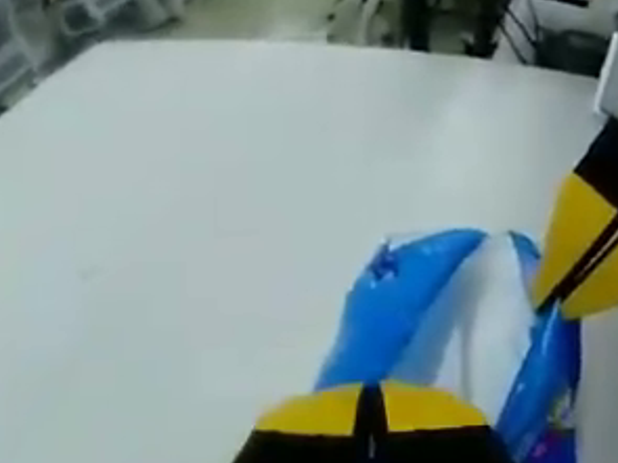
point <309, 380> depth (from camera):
29.2 centimeters
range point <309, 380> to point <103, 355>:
17.4 centimeters
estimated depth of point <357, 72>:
56.3 centimeters
